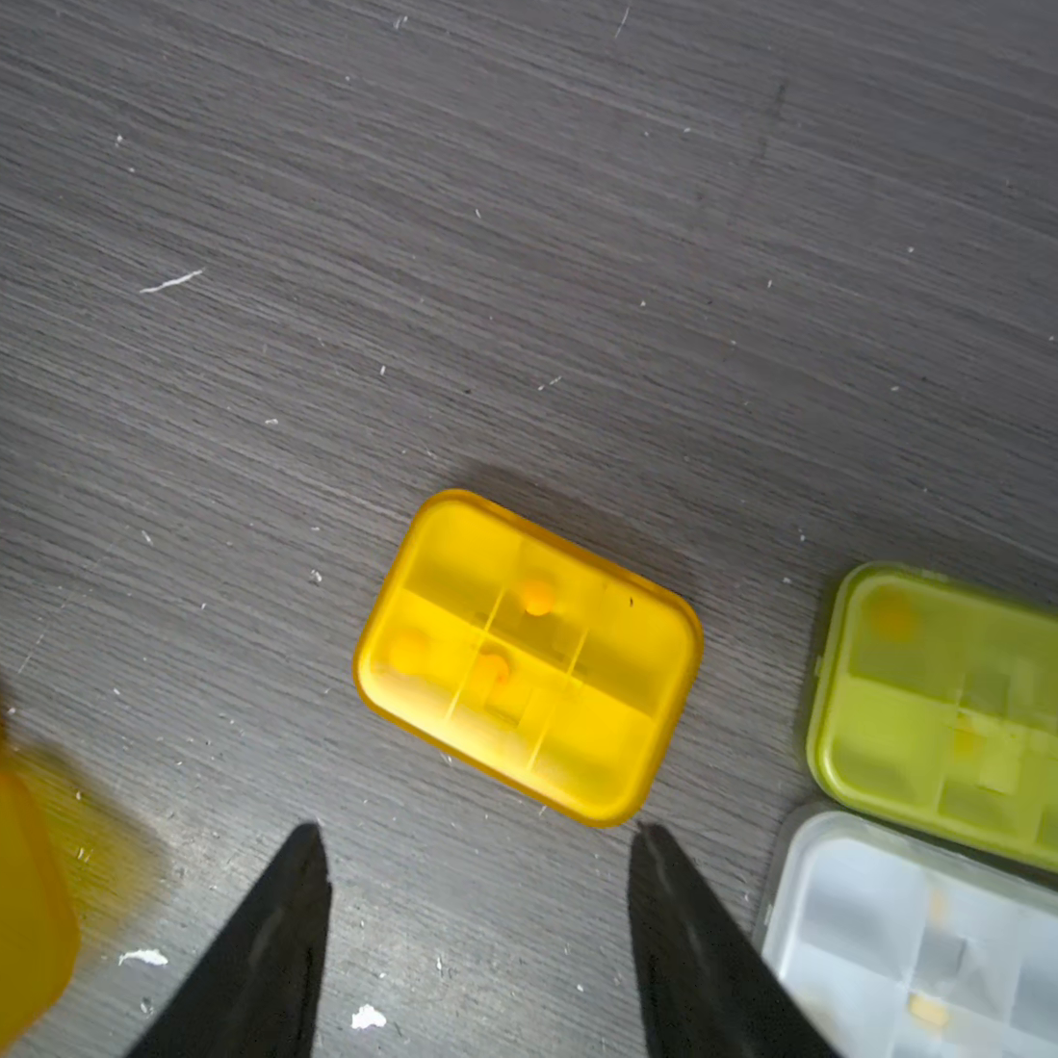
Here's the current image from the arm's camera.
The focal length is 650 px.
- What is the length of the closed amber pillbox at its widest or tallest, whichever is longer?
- 9.7 cm
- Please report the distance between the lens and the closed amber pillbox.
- 19.6 cm
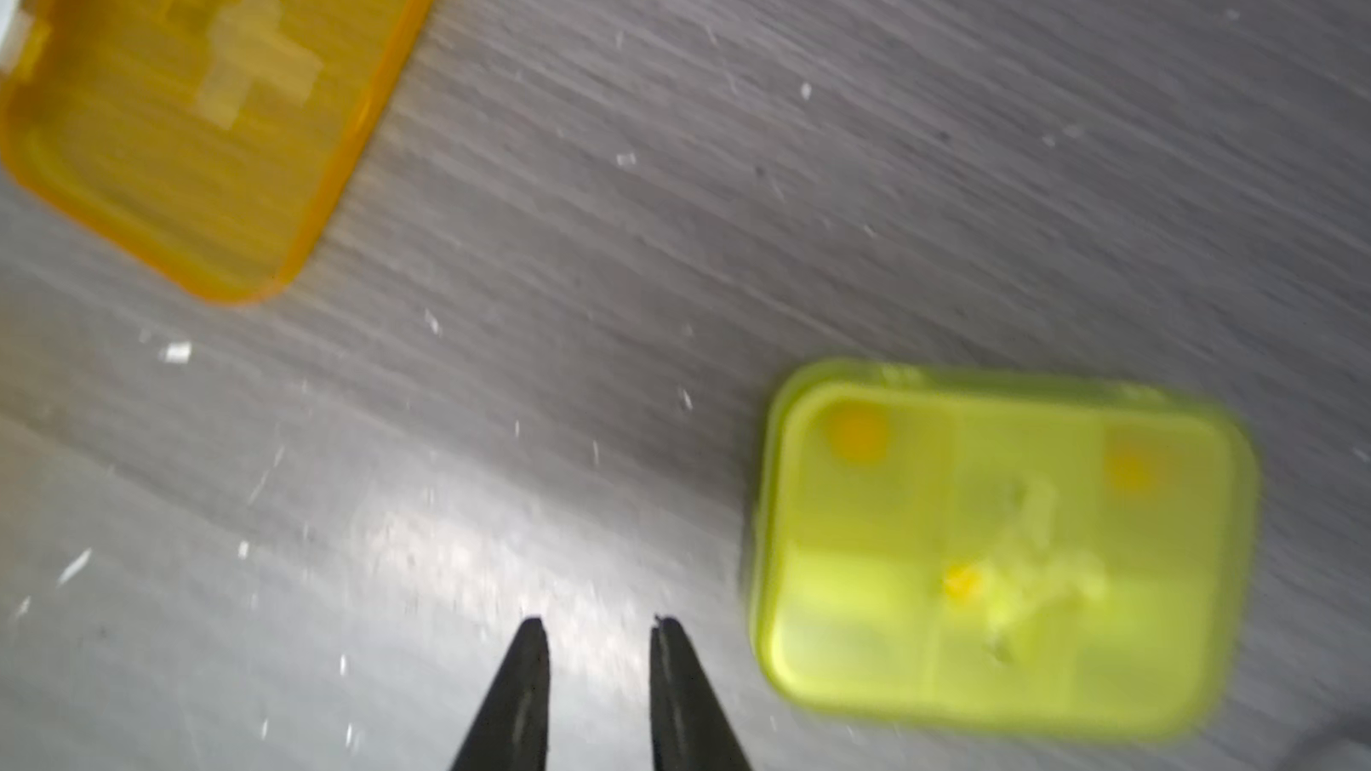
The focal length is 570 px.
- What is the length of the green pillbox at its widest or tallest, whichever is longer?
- 11.3 cm
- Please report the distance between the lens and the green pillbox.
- 13.1 cm
